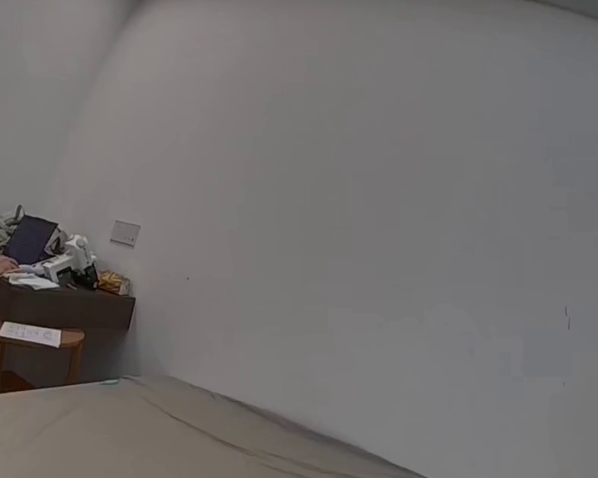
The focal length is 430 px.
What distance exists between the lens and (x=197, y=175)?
1838 mm

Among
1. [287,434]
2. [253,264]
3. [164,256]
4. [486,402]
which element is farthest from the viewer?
[164,256]

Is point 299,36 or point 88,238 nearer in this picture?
point 299,36

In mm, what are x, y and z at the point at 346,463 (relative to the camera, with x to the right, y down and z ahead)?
(123, 666, 1173)

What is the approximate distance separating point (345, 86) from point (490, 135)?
58.9 centimetres

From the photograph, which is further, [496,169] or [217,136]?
[217,136]

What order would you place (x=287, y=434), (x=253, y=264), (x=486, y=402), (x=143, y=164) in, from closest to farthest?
1. (x=486, y=402)
2. (x=287, y=434)
3. (x=253, y=264)
4. (x=143, y=164)

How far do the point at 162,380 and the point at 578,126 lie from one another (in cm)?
176.1

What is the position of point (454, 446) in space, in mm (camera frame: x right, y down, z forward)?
(480, 646, 1182)

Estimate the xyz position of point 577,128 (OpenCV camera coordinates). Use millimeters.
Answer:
(907, -449, 1283)

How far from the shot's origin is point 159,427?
113.2 cm

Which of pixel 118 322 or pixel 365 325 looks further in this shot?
pixel 118 322

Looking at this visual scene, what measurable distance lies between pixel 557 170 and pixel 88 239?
202.2cm

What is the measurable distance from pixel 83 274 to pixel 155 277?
309mm

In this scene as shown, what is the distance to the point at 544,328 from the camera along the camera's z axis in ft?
3.823

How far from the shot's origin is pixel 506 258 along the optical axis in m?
1.269

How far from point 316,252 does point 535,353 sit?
2.674 ft

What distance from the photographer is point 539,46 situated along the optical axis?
1.413 m

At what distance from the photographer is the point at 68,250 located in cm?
161.7

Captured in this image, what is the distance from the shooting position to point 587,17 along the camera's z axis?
4.509 feet

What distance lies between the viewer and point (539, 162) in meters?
1.305

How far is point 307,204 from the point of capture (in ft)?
5.228

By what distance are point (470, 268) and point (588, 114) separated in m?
0.722
